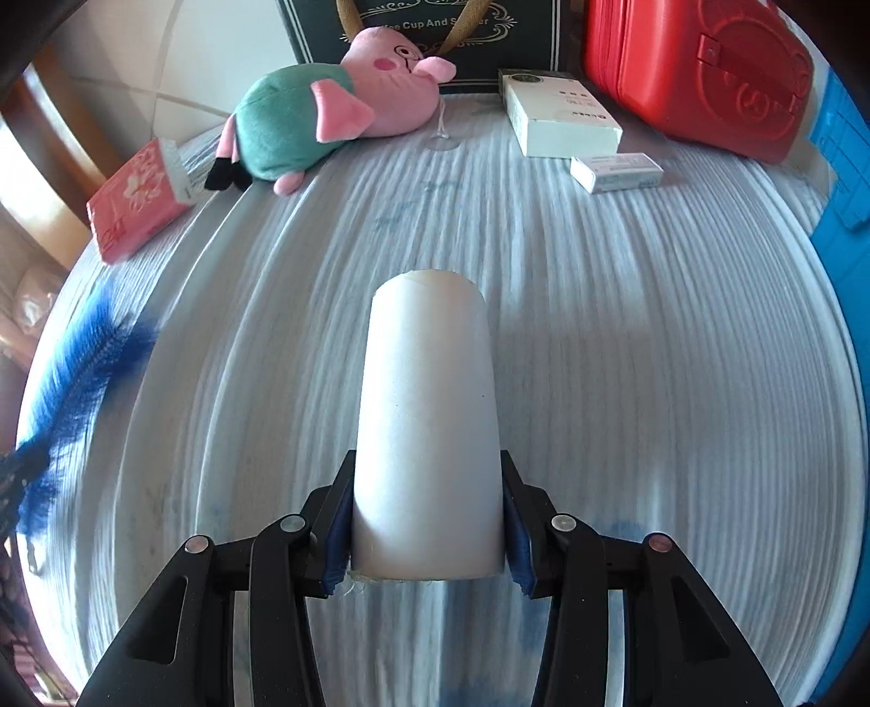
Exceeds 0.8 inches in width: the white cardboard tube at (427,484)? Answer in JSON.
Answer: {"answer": true}
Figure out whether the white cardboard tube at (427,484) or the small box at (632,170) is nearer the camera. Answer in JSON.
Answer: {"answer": "white cardboard tube"}
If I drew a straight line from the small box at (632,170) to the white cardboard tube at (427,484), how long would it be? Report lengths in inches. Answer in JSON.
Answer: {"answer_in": 9.4}
